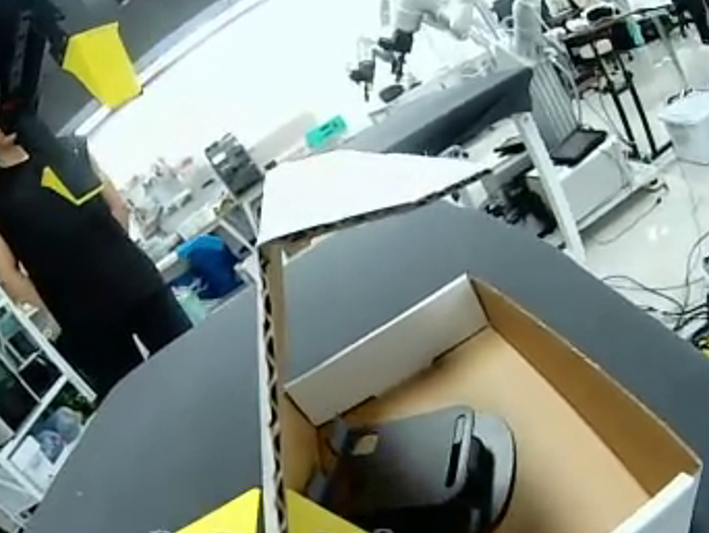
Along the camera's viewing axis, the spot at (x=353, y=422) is 27cm out.
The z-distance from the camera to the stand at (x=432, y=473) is 17cm.
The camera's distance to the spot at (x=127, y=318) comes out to 115cm.
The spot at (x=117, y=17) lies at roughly 364cm from the camera.
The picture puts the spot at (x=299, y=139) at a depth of 468cm.
